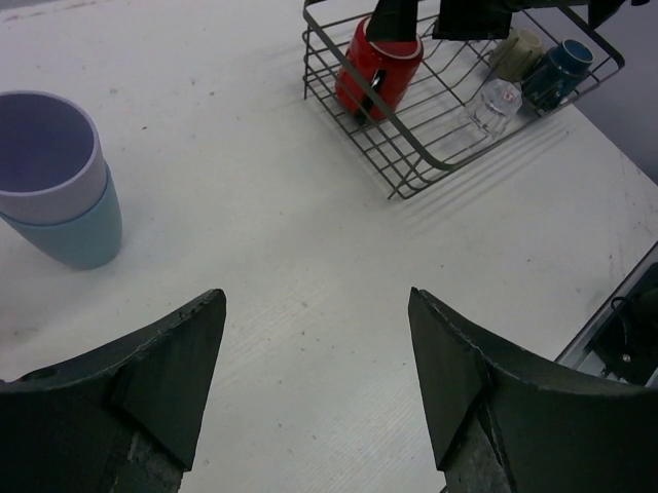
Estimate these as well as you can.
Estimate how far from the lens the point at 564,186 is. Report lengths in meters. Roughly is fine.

Approximately 0.58 m

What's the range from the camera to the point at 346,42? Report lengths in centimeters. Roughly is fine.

Approximately 58 cm

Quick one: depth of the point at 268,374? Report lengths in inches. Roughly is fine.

Approximately 14 in

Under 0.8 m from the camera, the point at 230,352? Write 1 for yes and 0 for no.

1

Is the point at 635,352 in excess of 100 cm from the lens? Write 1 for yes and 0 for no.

0

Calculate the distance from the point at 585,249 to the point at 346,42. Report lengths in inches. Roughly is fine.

Approximately 17 in

